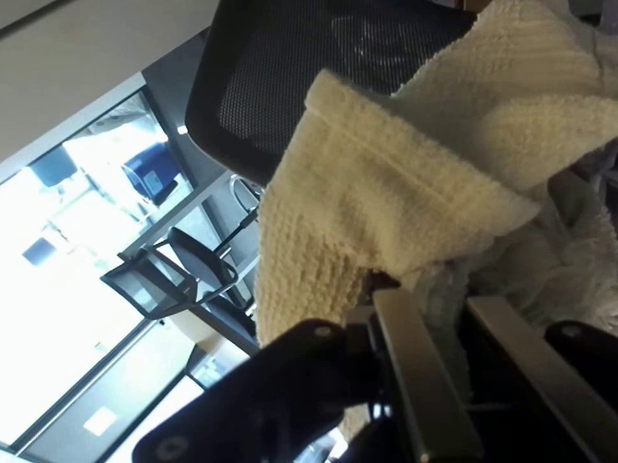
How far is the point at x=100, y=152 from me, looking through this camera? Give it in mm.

3579

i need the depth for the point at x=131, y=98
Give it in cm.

339.7

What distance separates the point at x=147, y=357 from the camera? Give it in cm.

429.2

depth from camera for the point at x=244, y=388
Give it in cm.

9.6

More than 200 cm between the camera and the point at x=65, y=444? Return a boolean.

True

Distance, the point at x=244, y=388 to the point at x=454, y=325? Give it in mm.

69

